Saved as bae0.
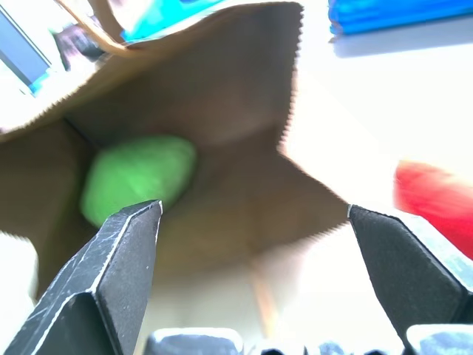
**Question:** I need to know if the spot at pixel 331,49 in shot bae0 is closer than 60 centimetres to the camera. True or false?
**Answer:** true

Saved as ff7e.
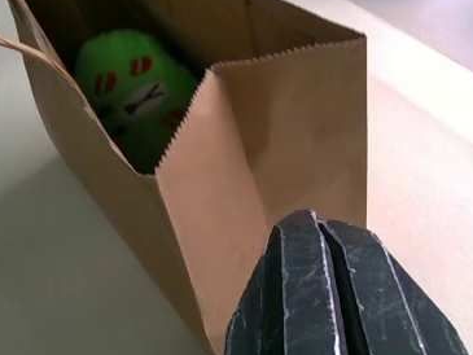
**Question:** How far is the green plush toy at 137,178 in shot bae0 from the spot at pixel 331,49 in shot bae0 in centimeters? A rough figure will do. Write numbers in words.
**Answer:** twenty-eight centimetres

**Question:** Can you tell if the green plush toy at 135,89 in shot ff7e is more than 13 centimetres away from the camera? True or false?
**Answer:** true

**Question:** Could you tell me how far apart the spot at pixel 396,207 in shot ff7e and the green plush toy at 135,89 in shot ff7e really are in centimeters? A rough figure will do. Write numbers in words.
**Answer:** fifteen centimetres

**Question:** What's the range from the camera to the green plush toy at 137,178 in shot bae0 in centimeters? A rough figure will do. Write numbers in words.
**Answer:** twenty-one centimetres

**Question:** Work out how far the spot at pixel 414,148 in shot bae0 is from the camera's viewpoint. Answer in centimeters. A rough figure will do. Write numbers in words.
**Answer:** twenty-one centimetres

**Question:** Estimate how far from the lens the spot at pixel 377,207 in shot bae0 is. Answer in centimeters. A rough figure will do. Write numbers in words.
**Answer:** nine centimetres

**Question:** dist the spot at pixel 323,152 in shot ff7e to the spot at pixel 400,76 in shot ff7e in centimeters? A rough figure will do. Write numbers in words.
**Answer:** eighteen centimetres

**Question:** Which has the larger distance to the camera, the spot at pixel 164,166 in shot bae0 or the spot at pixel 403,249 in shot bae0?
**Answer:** the spot at pixel 164,166 in shot bae0

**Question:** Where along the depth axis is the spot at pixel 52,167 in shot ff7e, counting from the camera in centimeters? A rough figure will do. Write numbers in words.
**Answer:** thirty-three centimetres

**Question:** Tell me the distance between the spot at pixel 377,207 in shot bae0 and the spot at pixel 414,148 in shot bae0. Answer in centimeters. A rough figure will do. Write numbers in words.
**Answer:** fifteen centimetres

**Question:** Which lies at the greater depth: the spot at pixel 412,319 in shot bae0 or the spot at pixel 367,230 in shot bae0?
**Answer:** the spot at pixel 367,230 in shot bae0

